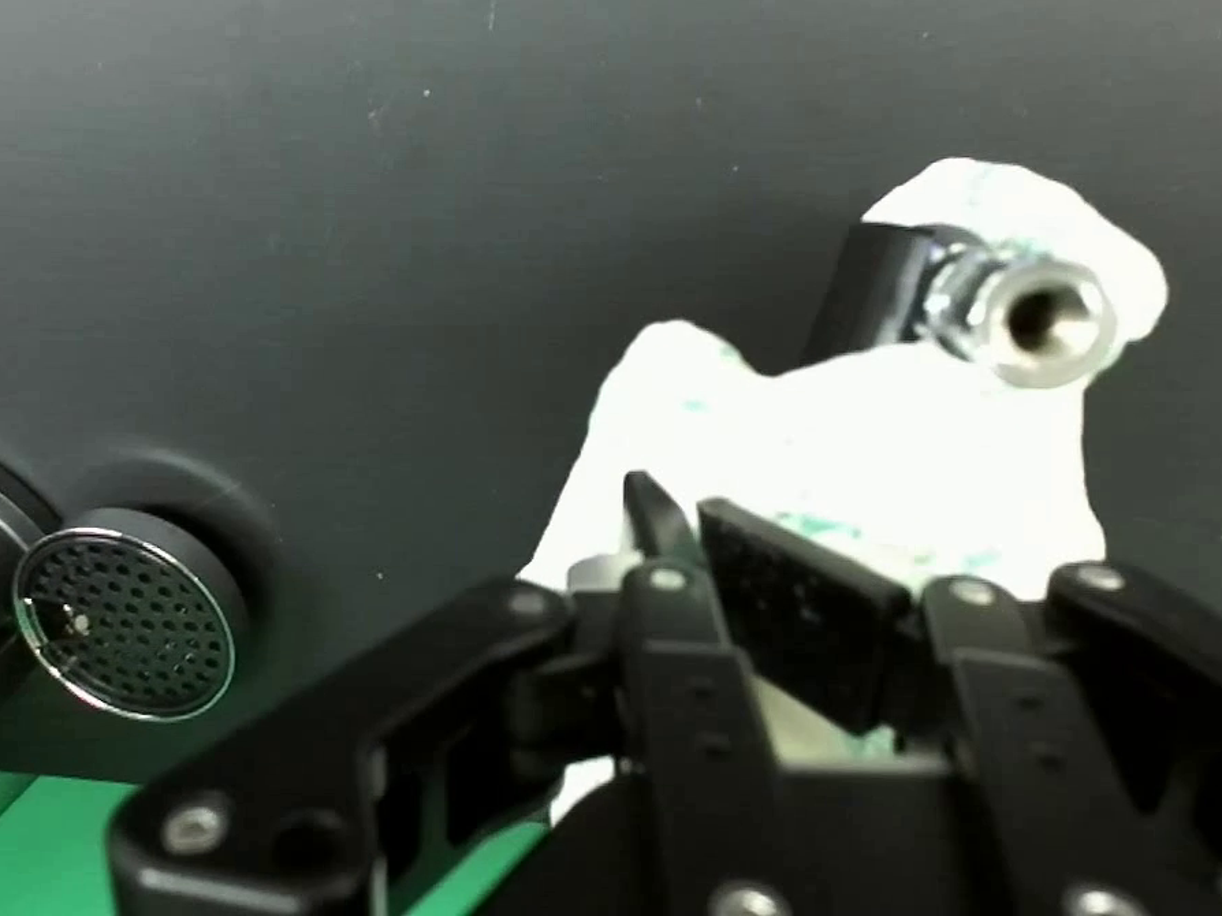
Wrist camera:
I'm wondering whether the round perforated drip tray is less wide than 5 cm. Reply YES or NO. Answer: NO.
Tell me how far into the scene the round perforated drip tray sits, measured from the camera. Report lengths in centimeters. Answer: 37.2
